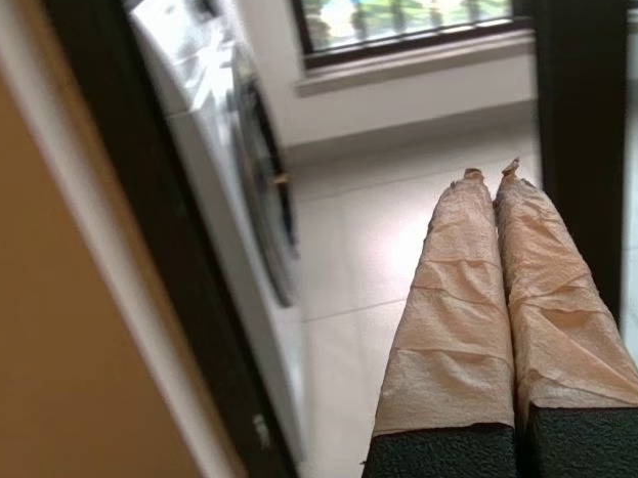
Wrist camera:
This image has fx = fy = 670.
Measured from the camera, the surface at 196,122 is 92.9 cm away.
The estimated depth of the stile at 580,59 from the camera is 57.2 cm.
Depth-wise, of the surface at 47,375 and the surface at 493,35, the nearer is the surface at 47,375.
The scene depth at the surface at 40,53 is 54.3 cm.
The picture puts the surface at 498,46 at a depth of 219.9 cm.
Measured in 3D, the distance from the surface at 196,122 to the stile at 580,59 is 53.1 cm.
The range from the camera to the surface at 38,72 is 52.9 cm.
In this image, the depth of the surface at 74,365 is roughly 60.4 cm.
